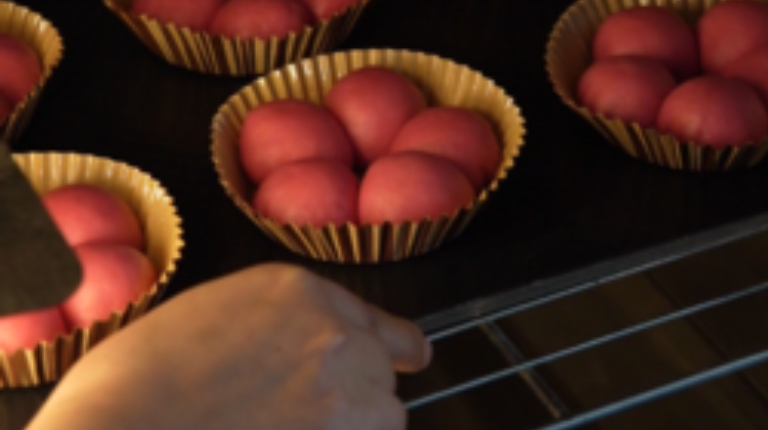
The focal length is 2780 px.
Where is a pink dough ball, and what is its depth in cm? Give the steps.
Pixel: (413, 188)
Edge pixels: (360, 195), (468, 182)
Apparent size = sqrt((468 - 360)**2 + (195 - 182)**2) = 109 px
True size ~ 3.4 cm
Depth = focal length * true size / apparent size = 2780 * 3.4 / 109 = 86.7 cm
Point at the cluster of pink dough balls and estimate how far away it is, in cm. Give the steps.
Pixel: (367, 155)
Edge pixels: (241, 161), (499, 148)
Apparent size = sqrt((499 - 241)**2 + (161 - 148)**2) = 258 px
True size ~ 8.4 cm
Depth = focal length * true size / apparent size = 2780 * 8.4 / 258 = 90.5 cm
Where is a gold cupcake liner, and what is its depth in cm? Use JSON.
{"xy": [692, 7], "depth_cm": 98.8}
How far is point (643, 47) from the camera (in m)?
0.949
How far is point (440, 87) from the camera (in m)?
0.945
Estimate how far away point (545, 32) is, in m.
0.974
